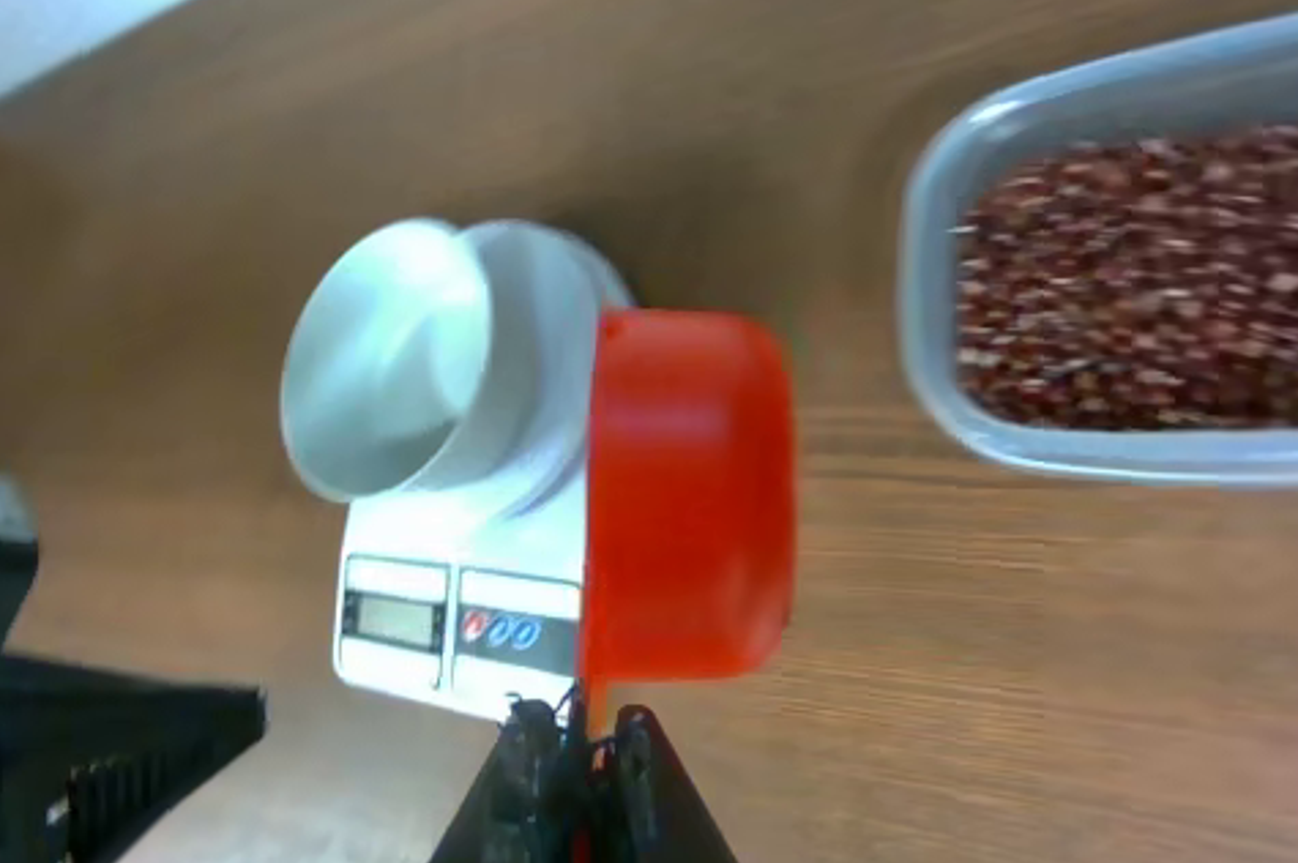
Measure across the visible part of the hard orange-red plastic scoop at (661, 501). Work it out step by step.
Physical span ≈ 2.3 cm
Edge pixels: (588, 499), (793, 507)
Apparent span = sqrt((793 - 588)^2 + (507 - 499)^2) = 205 px
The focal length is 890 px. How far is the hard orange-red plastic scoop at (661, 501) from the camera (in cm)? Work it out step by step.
Depth = focal length * physical span / apparent span = 890 * 2.3 / 205 = 10.0 cm
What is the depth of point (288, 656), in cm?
47.8
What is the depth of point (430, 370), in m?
0.412
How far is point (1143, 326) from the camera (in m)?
0.251
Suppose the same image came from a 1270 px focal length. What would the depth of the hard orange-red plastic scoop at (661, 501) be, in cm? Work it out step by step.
Depth = focal length * physical span / apparent span = 1270 * 2.3 / 205 = 14.2 cm
